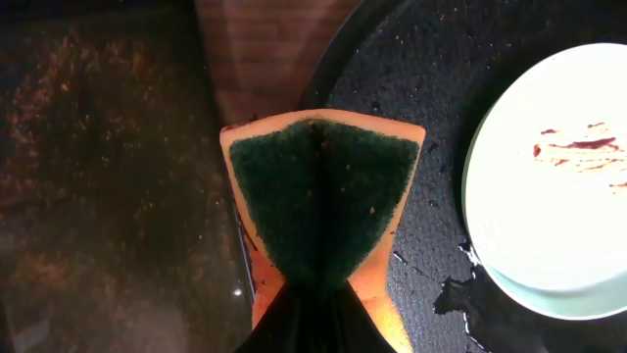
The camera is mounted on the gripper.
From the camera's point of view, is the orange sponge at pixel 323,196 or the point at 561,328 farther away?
point at 561,328
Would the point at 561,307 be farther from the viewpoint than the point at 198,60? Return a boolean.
true
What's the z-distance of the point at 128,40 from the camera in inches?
7
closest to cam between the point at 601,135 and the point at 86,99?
point at 86,99
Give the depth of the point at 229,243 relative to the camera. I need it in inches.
8
